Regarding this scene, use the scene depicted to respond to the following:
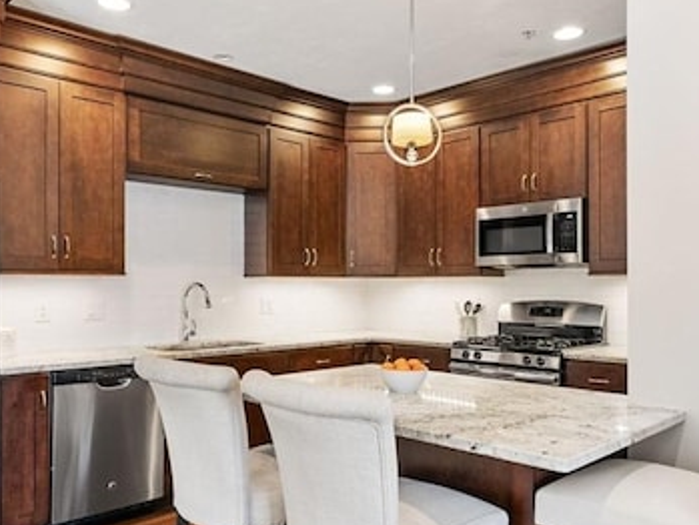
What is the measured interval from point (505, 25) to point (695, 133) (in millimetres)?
1679

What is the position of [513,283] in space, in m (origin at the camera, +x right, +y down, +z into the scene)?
(1.17, 0.15, 4.81)

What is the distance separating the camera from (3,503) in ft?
10.3

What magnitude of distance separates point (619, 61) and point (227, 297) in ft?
9.71

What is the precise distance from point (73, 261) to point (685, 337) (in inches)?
117

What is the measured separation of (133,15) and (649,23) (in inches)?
96.0

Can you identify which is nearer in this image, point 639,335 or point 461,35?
point 639,335

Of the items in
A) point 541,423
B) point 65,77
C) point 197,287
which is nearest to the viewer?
point 541,423

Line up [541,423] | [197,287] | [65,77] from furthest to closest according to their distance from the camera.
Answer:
1. [197,287]
2. [65,77]
3. [541,423]

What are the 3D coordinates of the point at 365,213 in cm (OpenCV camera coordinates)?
(12, -37, 514)

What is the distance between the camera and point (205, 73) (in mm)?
4203

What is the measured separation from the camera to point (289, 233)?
4807mm

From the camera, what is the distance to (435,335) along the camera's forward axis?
204 inches

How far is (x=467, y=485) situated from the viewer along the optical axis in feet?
6.84

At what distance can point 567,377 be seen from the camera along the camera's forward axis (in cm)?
382

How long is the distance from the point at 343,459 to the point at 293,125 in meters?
3.55

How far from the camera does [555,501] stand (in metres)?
1.78

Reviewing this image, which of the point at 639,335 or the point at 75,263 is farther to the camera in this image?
the point at 75,263

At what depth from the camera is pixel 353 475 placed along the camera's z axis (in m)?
1.60

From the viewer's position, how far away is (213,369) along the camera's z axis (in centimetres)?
191

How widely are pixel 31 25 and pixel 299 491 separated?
114 inches

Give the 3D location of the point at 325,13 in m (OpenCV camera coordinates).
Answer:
(-0.12, -1.25, 3.37)
